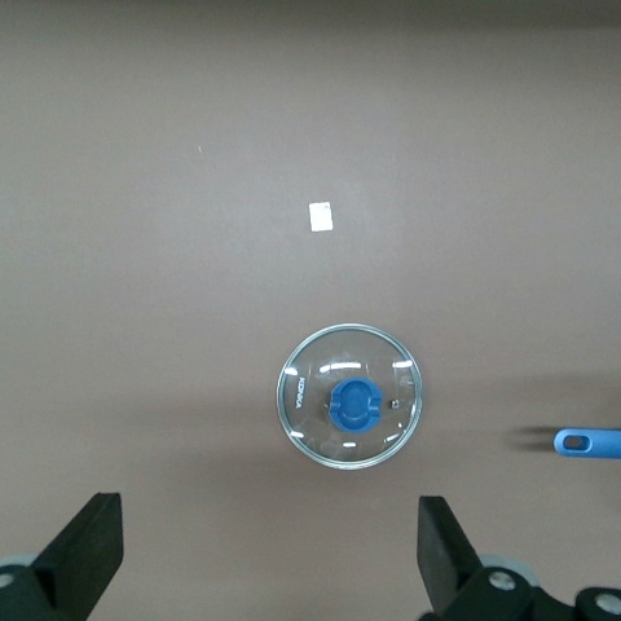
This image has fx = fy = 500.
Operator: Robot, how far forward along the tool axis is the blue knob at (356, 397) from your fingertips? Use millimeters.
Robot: 383
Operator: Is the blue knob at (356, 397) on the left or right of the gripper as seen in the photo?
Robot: right
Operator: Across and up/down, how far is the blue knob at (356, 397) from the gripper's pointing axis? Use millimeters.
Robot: 67 to the right / 61 down
